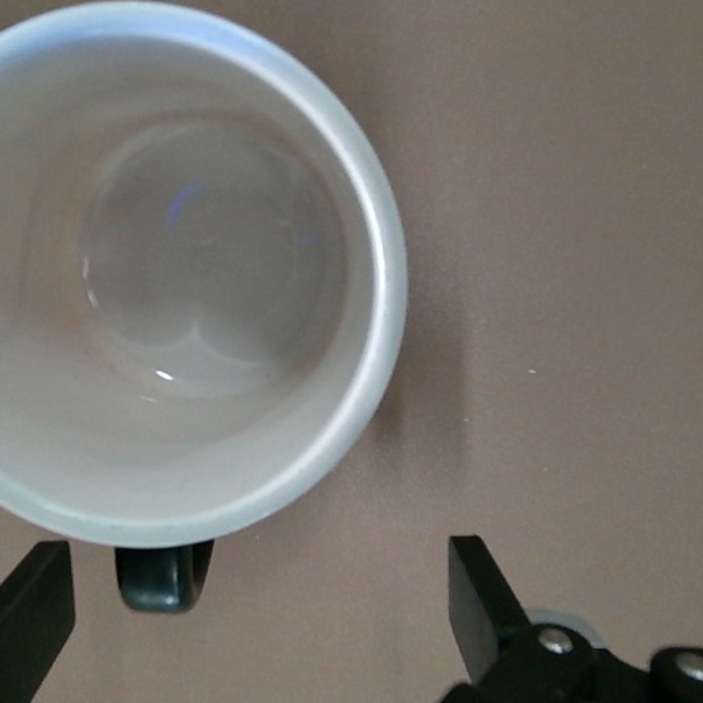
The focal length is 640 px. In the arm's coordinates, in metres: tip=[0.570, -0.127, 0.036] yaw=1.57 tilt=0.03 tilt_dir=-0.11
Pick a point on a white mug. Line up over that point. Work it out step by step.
White mug: pixel (137, 287)
Spot straight below the gripper: (269, 482)
Offset right in the image ≈ -0.039 m
Offset up in the image ≈ 0.063 m
Image right, in the arm's axes = (cos(yaw), sin(yaw)) = (cos(1.57), sin(1.57)) = (0.001, 1.000)
Image up, in the arm's axes = (-sin(yaw), cos(yaw)) = (-1.000, 0.001)
Move = offset right · image right + offset up · image up = -0.039 · (0.001, 1.000) + 0.063 · (-1.000, 0.001) = (-0.063, -0.039) m
Target = tip + move = (0.570, -0.127) + (-0.063, -0.039) = (0.507, -0.166) m
Distance to move = √((-0.063)² + (-0.039)²) = 0.074 m
Lined up to begin with (within 0.02 m)? 0.074 ≥ 0.02, so no
